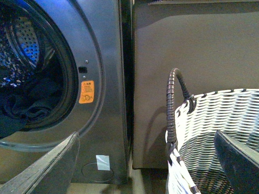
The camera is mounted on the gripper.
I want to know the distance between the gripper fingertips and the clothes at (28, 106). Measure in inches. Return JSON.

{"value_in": 17.5}

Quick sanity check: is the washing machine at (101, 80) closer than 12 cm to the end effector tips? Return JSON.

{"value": false}

